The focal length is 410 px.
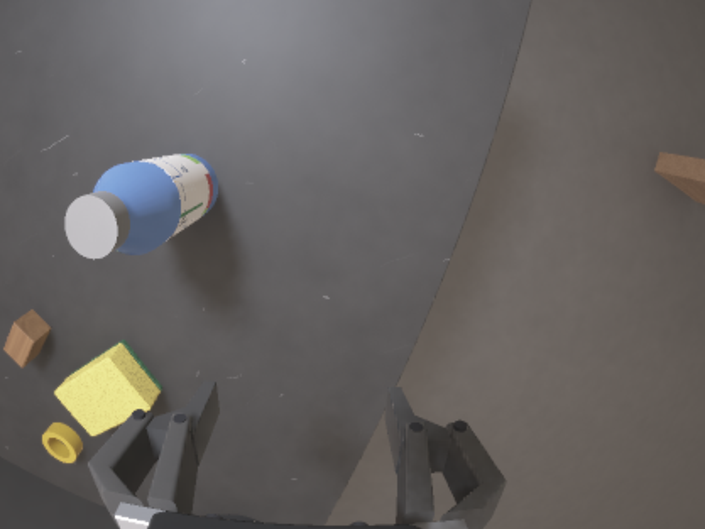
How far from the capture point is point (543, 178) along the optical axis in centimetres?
112.7

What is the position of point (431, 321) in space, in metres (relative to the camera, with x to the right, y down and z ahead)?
(0.251, 0.179, 1.249)

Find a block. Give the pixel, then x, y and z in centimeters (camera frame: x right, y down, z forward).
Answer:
(27, 338), at (-29.6, 6.7, 28.2)

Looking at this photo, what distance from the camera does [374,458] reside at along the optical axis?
1419 millimetres

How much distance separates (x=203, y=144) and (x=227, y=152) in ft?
0.06

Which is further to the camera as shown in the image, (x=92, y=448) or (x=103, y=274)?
(x=92, y=448)

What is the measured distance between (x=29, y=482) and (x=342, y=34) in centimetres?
95.8

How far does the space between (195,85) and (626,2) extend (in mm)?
1462

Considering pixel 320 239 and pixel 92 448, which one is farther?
pixel 92 448

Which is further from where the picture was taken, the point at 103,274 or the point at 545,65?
the point at 545,65

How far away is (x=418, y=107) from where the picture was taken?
279mm

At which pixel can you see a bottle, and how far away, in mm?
(141, 205), 177 mm

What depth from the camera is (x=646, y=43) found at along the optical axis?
0.99 m

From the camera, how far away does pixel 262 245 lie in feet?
1.00

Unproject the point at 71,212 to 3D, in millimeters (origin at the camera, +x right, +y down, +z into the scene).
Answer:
(-127, -25, 152)

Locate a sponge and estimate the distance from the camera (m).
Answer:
[109,389], 0.297 m

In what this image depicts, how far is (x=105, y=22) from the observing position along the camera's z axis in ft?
0.78

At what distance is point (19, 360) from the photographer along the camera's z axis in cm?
28.9

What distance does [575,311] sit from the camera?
127.5cm

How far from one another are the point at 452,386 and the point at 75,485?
1188 millimetres
